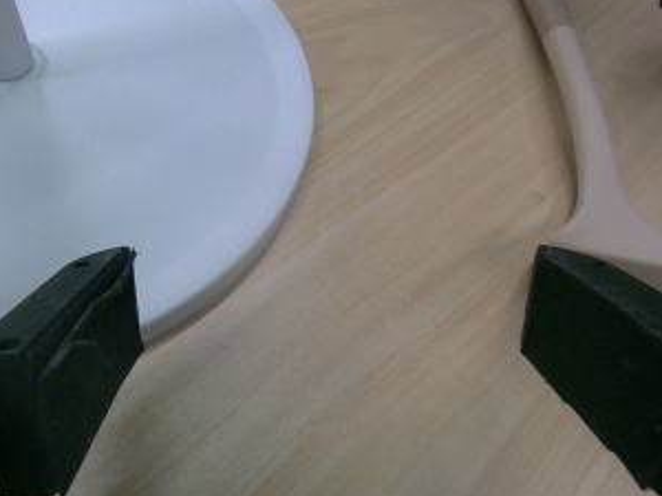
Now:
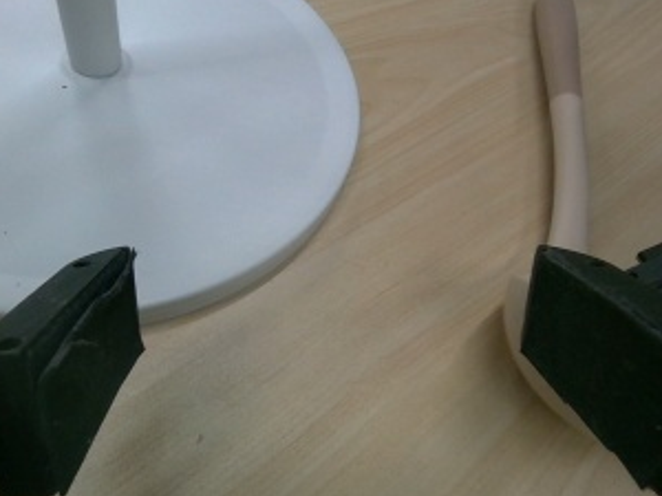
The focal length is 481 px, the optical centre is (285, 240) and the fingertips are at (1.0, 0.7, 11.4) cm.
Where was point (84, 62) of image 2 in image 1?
out of view
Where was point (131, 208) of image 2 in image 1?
[49, 233]
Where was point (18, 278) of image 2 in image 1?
out of view
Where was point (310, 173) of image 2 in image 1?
[258, 176]
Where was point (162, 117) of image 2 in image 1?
[82, 123]
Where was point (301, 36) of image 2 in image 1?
[243, 15]
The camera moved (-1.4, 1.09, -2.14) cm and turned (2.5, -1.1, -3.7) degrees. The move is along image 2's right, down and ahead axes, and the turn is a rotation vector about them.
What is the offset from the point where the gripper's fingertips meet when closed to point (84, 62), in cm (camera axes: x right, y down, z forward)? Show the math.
Same point in image 1: out of view, so can't triangulate
Estimated depth: about 17.4 cm
Right of the camera = (x - centre x) * depth / focal length = (84 - 285) * 17.4 / 481 = -7.3 cm
Down from the camera = (y - centre y) * depth / focal length = (62 - 240) * 17.4 / 481 = -6.4 cm
Offset = (right, down, depth) - fingertips = (-7.3, -6.4, 17.4) - (1.0, 0.7, 11.4) = (-8.3, -7.1, 6.0) cm
Is that point where the fingertips would close? no
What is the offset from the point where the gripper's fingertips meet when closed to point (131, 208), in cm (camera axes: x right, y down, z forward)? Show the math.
Same point in image 1: (49, 233)
Lens distortion: small
With the camera's turn undone = (49, 233) rotated by (-2.5, 1.1, 3.7) degrees = (61, 239)
Shift in x = 61 - 131 = -70 px
Pixels from centre = 61 - 285 = -224 px
Depth = (focal length * move right - pixels from centre * move ahead) / shift = (481 * (-1.4) - (-224) * (-2.14)) / (-70) = (-673.4 - 479.36) / (-70) = -1152.76 / (-70) = 16.5 cm
Right of the camera = (x - centre x) * depth / focal length = (131 - 285) * 16.5 / 481 = -5.3 cm
Down from the camera = (y - centre y) * depth / focal length = (208 - 240) * 16.5 / 481 = -1.1 cm
Offset = (right, down, depth) - fingertips = (-5.3, -1.1, 16.5) - (1.0, 0.7, 11.4) = (-6.3, -1.8, 5.1) cm
Is that point where the fingertips would close? no
